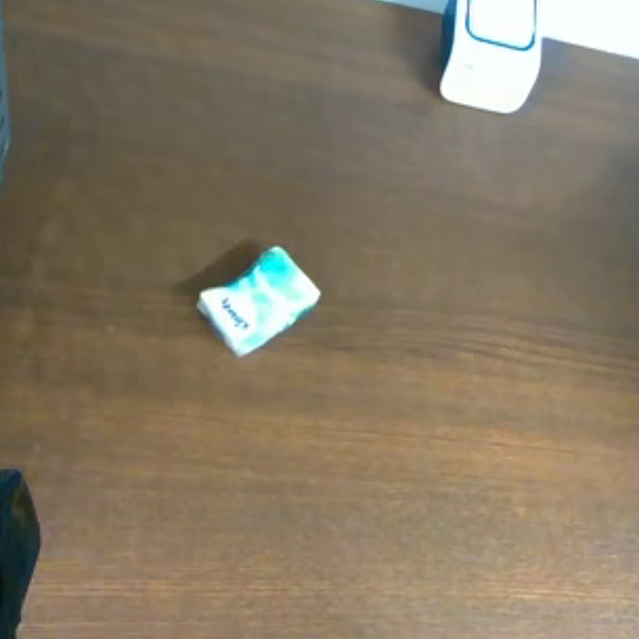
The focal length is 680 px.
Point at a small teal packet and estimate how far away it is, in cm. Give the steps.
Pixel: (258, 304)
Opposite edges: (215, 330), (300, 271)
Size in pixels = sqrt((300 - 215)**2 + (330 - 271)**2) = 103 px
True size ~ 7.4 cm
Depth = focal length * true size / size in pixels = 680 * 7.4 / 103 = 48.9 cm
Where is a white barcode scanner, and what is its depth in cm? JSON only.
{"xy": [491, 32], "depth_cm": 65.5}
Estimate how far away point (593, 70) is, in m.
0.78
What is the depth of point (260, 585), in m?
0.42
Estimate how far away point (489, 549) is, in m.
0.47
